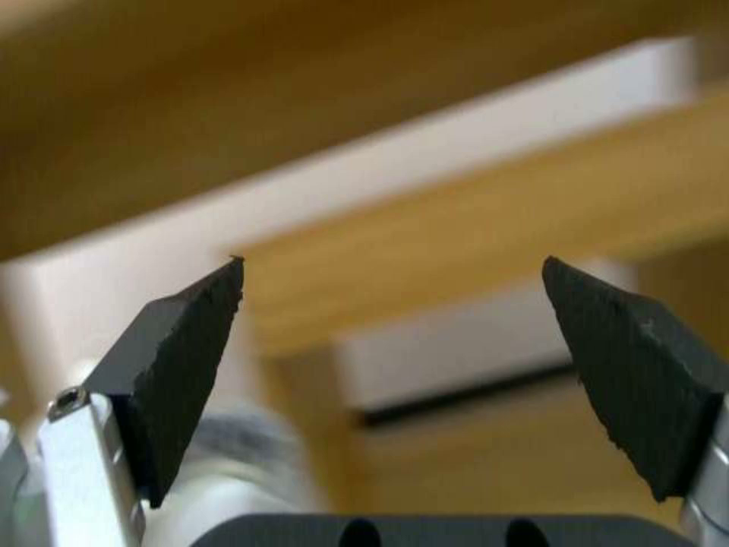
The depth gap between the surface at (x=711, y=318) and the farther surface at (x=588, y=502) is 0.07 m.
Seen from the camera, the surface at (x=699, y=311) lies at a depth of 0.47 m.
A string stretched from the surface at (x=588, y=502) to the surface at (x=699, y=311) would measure 0.25 m.
